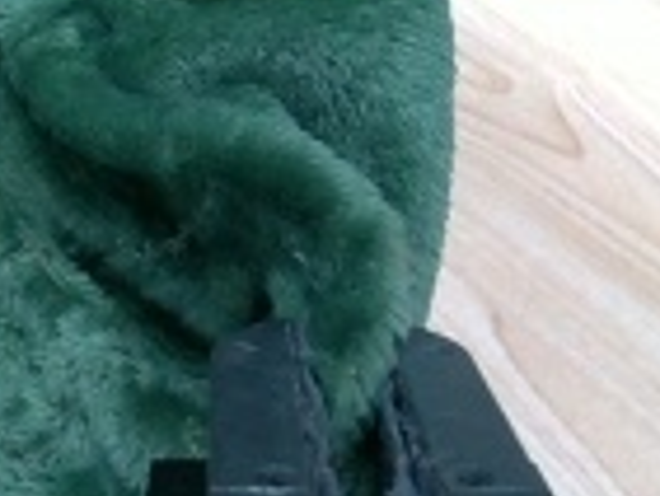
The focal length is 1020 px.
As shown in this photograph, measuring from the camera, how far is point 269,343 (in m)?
0.098

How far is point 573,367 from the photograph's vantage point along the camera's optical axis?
0.225 m

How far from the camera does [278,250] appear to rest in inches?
4.13

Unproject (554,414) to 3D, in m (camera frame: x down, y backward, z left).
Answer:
(0.036, -0.219, -0.047)

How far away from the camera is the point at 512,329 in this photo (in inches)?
9.04

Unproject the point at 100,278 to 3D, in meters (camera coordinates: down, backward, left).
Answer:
(0.004, -0.118, 0.027)

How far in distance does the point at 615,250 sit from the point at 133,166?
0.527 ft

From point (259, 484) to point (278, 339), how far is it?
0.025m

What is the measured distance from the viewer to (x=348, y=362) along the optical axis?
0.322 ft

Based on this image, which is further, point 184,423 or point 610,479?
point 610,479

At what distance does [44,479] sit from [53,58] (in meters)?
0.049

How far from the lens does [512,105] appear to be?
0.266 metres

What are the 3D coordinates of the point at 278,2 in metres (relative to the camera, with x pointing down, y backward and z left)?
(-0.027, -0.117, 0.006)

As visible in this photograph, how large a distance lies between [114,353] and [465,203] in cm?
15.2

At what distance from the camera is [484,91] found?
26.8 cm

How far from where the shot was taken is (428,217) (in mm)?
115

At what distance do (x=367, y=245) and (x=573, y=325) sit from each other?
0.143 m

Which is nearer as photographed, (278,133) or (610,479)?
(278,133)

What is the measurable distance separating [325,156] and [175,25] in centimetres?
3.0

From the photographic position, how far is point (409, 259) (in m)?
0.105
